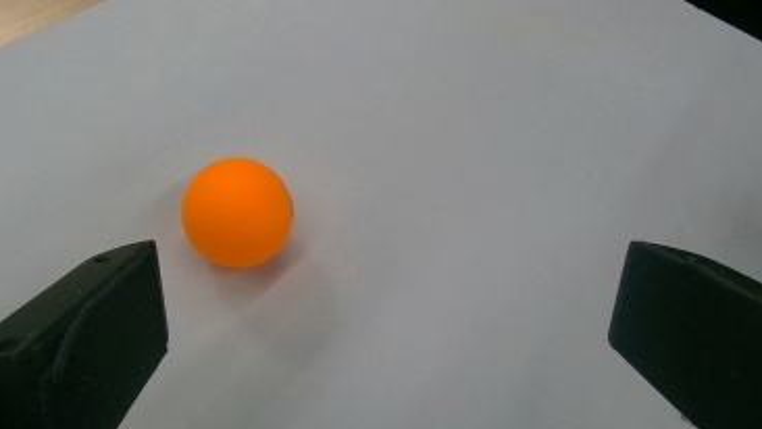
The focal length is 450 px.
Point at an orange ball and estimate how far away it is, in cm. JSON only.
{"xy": [236, 213], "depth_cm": 15.6}
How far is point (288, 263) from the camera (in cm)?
18.4
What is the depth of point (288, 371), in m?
0.17
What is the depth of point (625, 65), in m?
0.28
